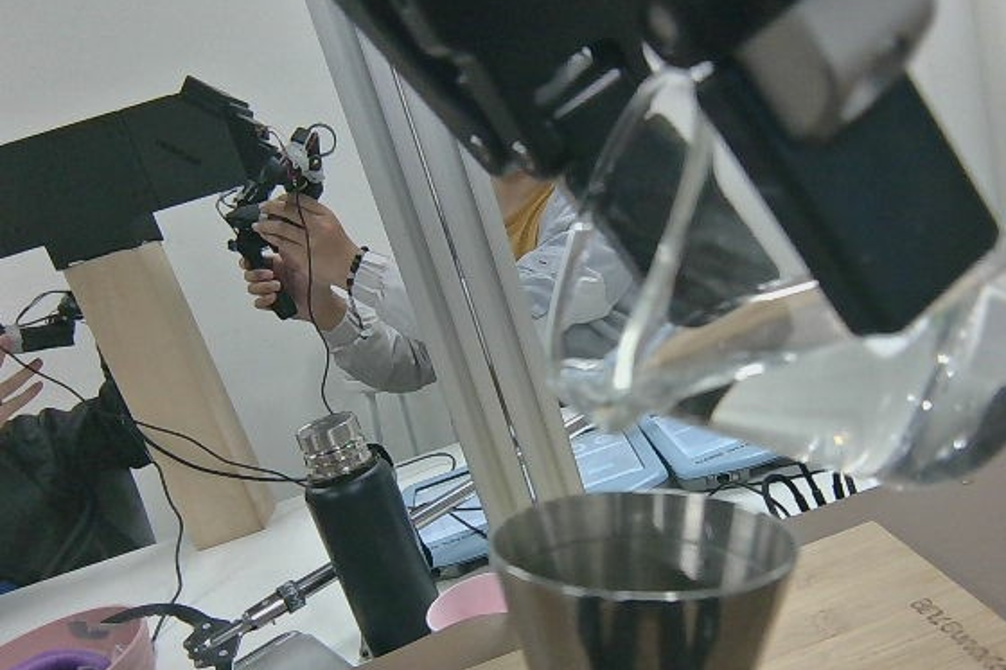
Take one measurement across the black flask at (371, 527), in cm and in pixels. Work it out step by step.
Actual size ~ 6.6 cm
Edges: (326, 546), (406, 514)
Size in the image = sqrt((406 - 326)**2 + (546 - 514)**2) = 86 px
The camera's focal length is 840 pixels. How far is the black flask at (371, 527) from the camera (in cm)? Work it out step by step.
Depth = focal length * actual size / size in the image = 840 * 6.6 / 86 = 64.5 cm
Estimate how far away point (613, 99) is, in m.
0.20
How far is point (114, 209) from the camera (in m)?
0.99
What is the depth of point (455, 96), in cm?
20.6
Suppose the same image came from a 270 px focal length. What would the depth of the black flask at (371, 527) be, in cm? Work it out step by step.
Depth = focal length * actual size / size in the image = 270 * 6.6 / 86 = 20.7 cm
